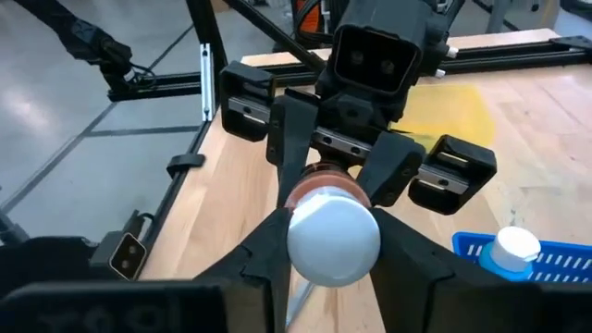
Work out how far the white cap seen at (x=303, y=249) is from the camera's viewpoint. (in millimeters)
81 millimeters.
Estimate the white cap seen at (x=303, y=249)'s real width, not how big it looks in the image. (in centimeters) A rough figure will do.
3 centimeters.
